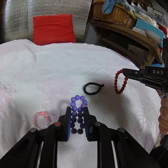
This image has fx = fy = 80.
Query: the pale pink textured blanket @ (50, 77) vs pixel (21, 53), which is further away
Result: Pixel (21, 53) is the more distant one.
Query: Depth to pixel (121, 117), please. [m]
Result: It's 0.177 m away.
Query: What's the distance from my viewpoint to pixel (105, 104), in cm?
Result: 19.7 cm, roughly.
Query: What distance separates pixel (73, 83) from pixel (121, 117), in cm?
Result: I'd say 15.9 cm.
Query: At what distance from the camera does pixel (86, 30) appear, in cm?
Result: About 89.1 cm from the camera.
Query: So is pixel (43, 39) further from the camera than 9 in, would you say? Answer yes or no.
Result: yes
